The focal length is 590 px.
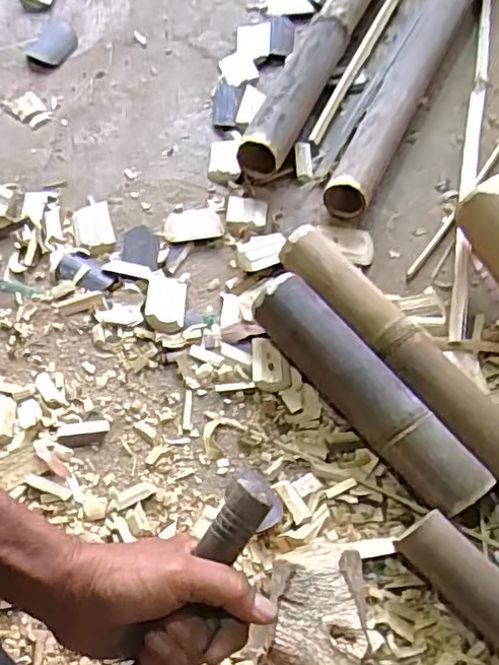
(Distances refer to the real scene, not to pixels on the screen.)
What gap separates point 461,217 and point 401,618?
0.394m

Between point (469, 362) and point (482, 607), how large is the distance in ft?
0.826

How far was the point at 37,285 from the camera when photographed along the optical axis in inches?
24.18

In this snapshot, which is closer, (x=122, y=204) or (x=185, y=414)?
(x=185, y=414)

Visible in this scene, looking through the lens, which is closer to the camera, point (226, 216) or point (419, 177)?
point (226, 216)

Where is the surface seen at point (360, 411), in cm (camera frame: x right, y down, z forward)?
(9.7, 7.5, 54.1)

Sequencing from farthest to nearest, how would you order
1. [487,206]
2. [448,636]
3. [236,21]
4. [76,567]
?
[236,21] → [487,206] → [448,636] → [76,567]

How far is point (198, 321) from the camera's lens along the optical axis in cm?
62.4

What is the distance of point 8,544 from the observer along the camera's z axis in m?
0.303

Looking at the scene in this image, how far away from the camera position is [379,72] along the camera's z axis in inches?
32.12

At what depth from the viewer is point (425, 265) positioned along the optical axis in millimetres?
695

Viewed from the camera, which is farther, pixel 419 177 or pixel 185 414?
pixel 419 177

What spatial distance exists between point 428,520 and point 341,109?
1.659 ft

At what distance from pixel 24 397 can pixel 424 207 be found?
48.8 centimetres

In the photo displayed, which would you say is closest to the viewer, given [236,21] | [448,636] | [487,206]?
[448,636]

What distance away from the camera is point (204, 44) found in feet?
2.695

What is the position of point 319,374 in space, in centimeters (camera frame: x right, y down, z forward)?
(6.2, 4.3, 55.4)

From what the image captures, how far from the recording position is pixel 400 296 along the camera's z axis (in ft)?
2.200

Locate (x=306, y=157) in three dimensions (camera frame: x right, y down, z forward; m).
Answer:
(0.058, -0.185, 0.738)

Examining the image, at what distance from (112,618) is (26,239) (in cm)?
45.2

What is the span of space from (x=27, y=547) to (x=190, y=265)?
40.2cm

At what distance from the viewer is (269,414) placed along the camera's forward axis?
57.4 centimetres

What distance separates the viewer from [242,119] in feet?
2.488
